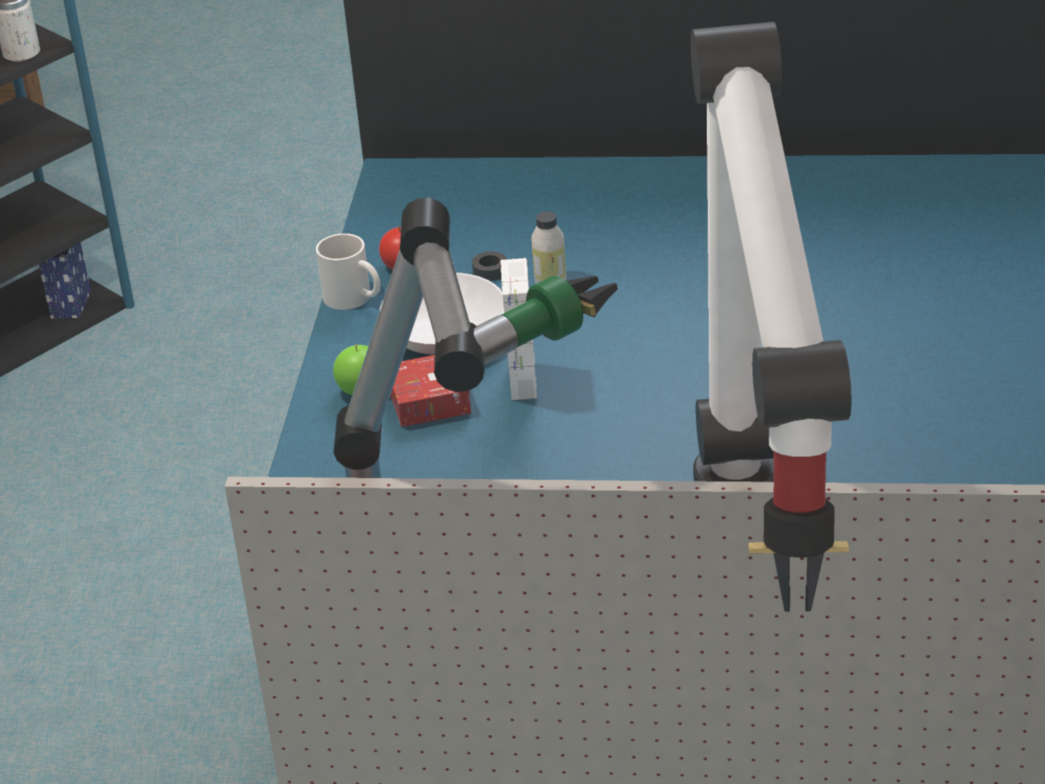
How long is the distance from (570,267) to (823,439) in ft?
3.691

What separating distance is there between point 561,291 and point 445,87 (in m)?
1.072

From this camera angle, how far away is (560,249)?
11.491 feet

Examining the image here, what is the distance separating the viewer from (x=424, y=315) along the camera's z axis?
137.38 inches

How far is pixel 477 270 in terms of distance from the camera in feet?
11.689

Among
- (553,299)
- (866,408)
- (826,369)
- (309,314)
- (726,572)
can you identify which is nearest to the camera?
(826,369)

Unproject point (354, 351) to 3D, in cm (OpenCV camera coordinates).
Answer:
(-23.5, -5.7, 331.9)

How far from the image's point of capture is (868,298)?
3.460 metres

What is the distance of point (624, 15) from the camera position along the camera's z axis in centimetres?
372.4

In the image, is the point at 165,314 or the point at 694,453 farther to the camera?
the point at 165,314

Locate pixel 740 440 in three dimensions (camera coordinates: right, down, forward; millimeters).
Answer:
(280, 62, 3034)

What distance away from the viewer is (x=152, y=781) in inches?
155.84

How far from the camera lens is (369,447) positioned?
3015 millimetres

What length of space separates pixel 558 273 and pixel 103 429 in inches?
61.64

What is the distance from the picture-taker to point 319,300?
5.107m

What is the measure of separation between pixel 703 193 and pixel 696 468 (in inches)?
29.42

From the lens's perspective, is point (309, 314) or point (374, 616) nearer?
point (374, 616)
